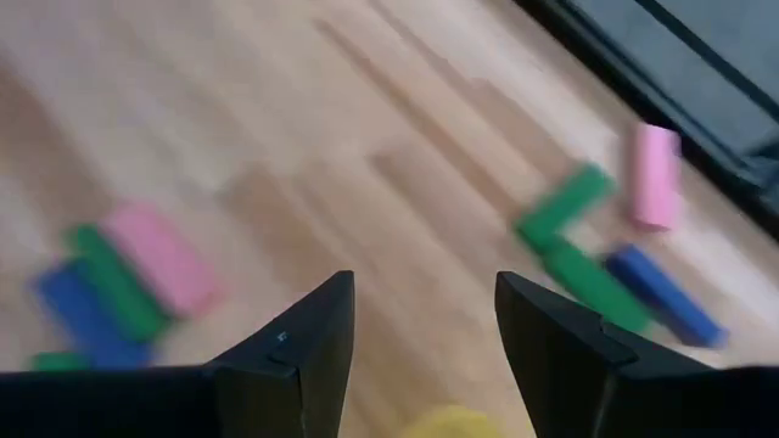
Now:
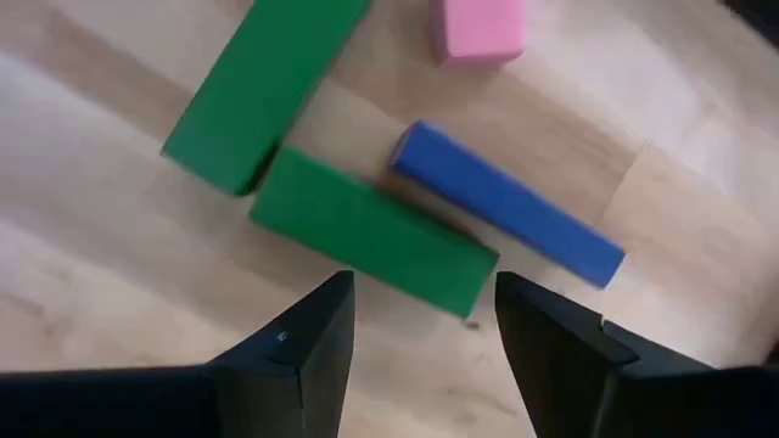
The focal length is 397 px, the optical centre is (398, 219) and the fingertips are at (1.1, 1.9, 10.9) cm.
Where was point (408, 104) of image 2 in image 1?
[611, 236]
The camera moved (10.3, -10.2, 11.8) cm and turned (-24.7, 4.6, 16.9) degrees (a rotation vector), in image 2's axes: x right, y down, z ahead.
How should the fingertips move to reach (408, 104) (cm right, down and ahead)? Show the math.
Match in image 1: (611, 236)
Lens distortion: small
Without the rotation = (611, 236) rotated by (24.7, -4.6, -16.9) degrees = (562, -4)
Disparity in x = 562 - 408 = 154 px
Pixels from centre = 562 - 398 = 164 px
Depth = (focal length · move right - pixels from centre · move ahead) / disparity = (397 · 10.3 - 164 · 11.8) / 154 = (4089.1 - 1935.2) / 154 = 2153.9 / 154 = 14.0 cm
Right of the camera = (x - centre x) · depth / focal length = (408 - 398) · 14.0 / 397 = 0.4 cm
Down from the camera = (y - centre y) · depth / focal length = (104 - 219) · 14.0 / 397 = -4.1 cm
Offset = (right, down, depth) - fingertips = (0.4, -4.1, 14.0) - (1.1, 1.9, 10.9) = (-0.7, -6.0, 3.1) cm
Between the fingers? no
